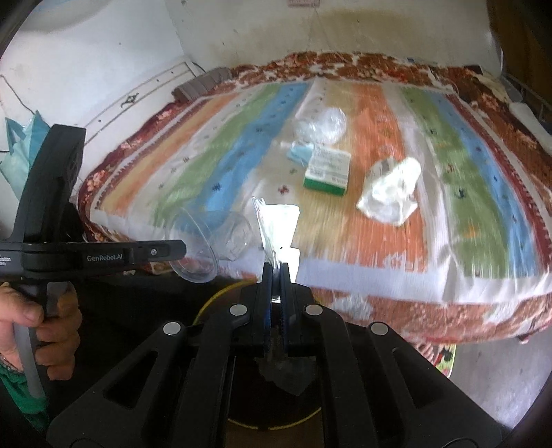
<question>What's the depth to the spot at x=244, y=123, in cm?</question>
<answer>62.2 cm.</answer>
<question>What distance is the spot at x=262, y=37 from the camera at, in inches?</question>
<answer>38.3 in.</answer>
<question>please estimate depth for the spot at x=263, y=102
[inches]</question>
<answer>28.1 in.</answer>
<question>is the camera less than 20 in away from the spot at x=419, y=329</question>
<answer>Yes.</answer>
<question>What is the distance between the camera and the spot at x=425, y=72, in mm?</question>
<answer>649 mm.</answer>
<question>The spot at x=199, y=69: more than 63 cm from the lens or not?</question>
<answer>Yes.</answer>
